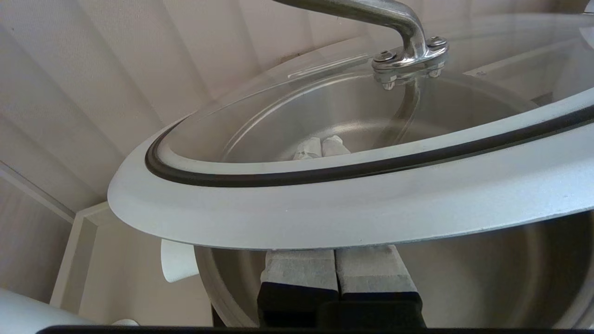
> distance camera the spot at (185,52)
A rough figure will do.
approximately 38 cm
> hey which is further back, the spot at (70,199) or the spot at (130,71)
the spot at (70,199)
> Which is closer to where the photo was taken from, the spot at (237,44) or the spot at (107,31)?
the spot at (107,31)
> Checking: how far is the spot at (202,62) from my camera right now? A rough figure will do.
approximately 39 cm
